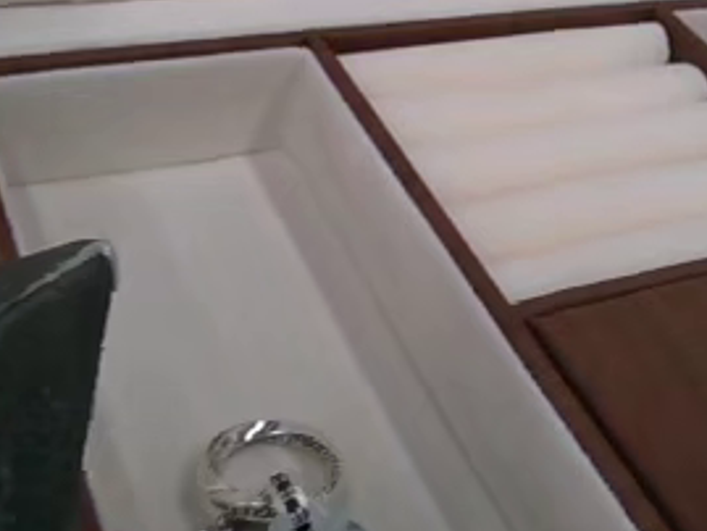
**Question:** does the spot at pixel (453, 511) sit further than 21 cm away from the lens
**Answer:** no

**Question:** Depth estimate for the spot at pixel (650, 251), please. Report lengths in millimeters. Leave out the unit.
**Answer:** 163

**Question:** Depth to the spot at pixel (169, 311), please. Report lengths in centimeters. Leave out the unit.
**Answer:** 16.7

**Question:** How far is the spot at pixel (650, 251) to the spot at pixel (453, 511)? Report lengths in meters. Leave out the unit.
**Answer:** 0.052

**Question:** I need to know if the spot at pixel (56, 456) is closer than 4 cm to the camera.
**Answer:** no

